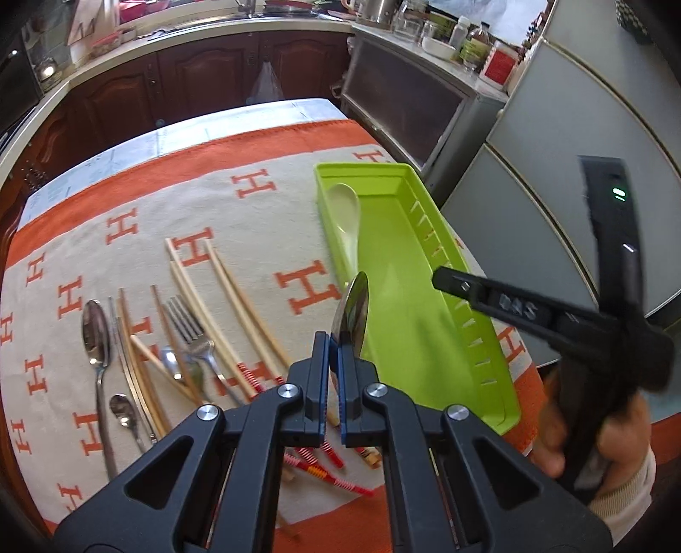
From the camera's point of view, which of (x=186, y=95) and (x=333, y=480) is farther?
(x=186, y=95)

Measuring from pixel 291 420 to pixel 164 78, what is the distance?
1.03 meters

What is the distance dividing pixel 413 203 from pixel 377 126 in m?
0.67

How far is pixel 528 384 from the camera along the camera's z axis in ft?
0.71

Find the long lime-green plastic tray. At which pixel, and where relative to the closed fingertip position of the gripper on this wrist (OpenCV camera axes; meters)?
(430, 340), offset (0.092, 0.035, 0.097)

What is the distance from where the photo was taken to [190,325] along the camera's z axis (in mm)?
198

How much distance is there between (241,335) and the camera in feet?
0.67

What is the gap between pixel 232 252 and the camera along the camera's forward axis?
24.2cm

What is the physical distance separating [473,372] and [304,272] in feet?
0.63

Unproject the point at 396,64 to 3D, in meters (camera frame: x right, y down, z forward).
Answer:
(0.200, -0.647, 0.635)

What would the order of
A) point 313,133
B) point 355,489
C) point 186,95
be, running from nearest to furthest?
point 355,489
point 313,133
point 186,95

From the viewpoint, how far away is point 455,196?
0.67m

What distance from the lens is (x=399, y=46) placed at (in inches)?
22.13

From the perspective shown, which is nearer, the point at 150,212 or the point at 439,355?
the point at 439,355

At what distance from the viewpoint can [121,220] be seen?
9.26 inches

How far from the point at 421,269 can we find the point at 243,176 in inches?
9.27

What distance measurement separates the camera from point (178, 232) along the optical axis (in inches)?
9.56

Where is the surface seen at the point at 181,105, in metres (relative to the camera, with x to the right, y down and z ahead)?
(-0.558, -0.595, 0.708)

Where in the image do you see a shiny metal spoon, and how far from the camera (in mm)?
(351, 313), 127 mm
